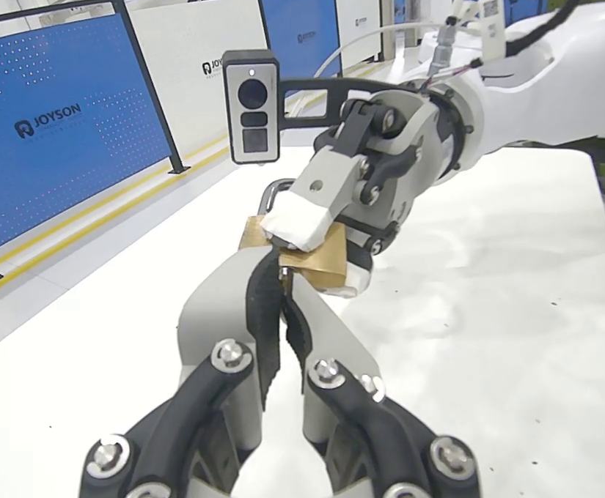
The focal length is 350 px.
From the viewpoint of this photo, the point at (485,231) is 41.6 cm away.
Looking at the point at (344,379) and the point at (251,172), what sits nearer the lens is the point at (344,379).
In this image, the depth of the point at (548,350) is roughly 27.3 cm.
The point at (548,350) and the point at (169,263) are 42.5 cm apart.
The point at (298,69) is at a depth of 357.4 cm.
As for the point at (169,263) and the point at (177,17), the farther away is the point at (177,17).
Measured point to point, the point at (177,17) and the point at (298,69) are 139.9 cm apart.
